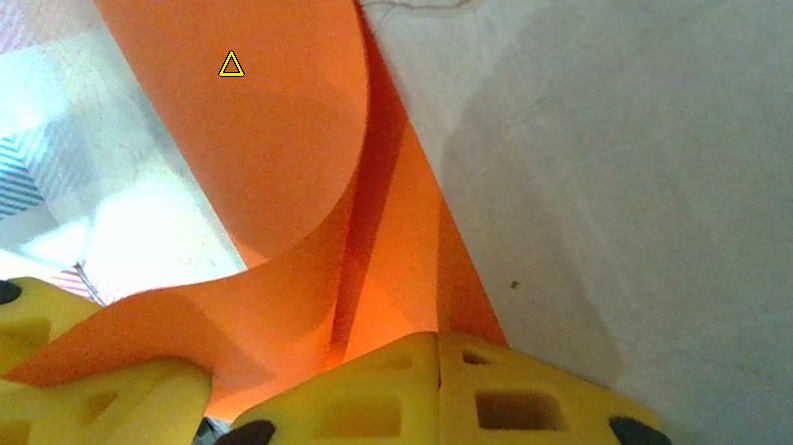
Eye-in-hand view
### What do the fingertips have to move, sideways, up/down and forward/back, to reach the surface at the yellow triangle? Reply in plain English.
Relative to the jaws and in their own frame, the surface at the yellow triangle is 4.1 cm to the left, 4.3 cm up and 3.4 cm forward.

